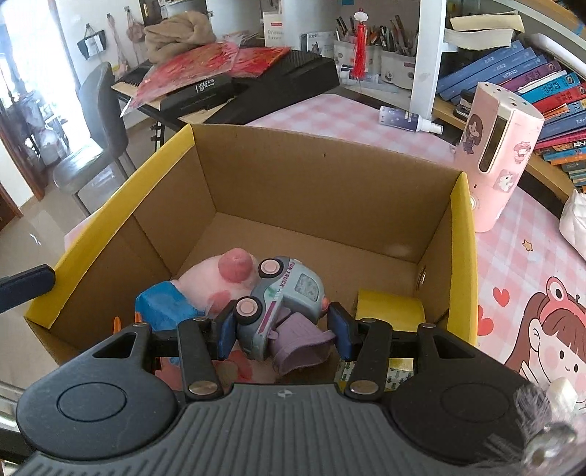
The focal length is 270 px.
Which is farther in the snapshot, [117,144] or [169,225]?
[117,144]

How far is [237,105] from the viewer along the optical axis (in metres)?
0.459

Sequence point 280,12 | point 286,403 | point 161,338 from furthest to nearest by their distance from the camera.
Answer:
point 280,12 → point 161,338 → point 286,403

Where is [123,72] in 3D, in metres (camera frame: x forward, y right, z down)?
(1.623, -1.300, -1.399)

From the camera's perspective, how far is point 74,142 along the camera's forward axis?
2.253m

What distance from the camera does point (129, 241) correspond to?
0.628 feet

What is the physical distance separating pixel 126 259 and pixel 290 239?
160 millimetres

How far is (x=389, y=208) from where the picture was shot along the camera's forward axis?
0.692 feet

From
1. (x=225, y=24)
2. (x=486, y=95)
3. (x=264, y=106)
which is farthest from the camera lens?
(x=225, y=24)

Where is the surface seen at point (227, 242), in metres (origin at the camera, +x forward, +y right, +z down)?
(0.285, -0.059, -0.001)

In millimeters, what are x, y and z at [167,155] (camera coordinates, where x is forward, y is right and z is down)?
(209, -98, -74)

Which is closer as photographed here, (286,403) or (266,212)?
(286,403)

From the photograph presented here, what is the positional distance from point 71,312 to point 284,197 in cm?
20.6

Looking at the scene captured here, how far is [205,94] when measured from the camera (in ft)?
1.503

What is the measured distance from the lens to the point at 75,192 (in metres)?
1.045

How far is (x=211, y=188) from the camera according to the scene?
0.920ft

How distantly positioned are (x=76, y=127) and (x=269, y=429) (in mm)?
3244

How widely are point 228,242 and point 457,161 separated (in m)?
0.267

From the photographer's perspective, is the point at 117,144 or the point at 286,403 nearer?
the point at 286,403

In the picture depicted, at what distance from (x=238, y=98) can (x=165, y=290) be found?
43.6 centimetres

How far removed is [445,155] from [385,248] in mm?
246

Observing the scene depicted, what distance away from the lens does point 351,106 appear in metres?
0.479

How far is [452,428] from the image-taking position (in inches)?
1.50
